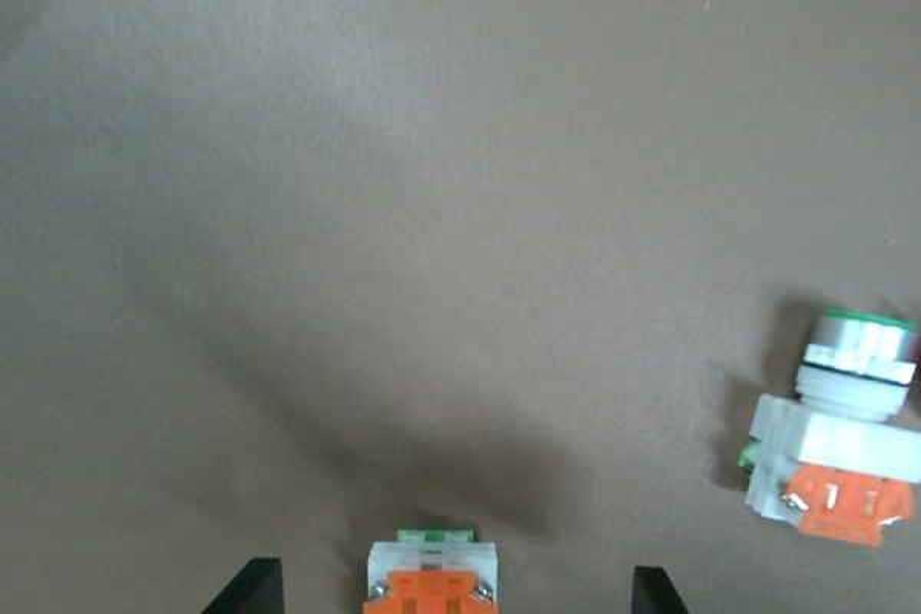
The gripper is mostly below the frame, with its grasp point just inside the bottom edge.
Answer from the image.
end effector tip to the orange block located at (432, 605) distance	1.0 cm
